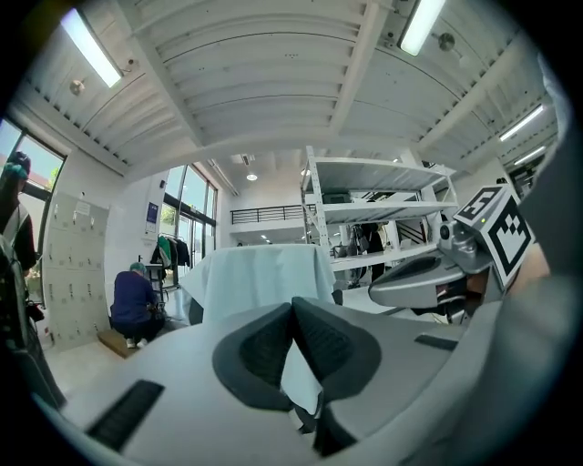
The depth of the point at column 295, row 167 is 7.33 m.
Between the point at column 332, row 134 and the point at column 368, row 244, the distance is 1.72 m.
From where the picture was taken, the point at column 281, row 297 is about 0.21 m away.
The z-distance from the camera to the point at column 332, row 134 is 1.70 m.
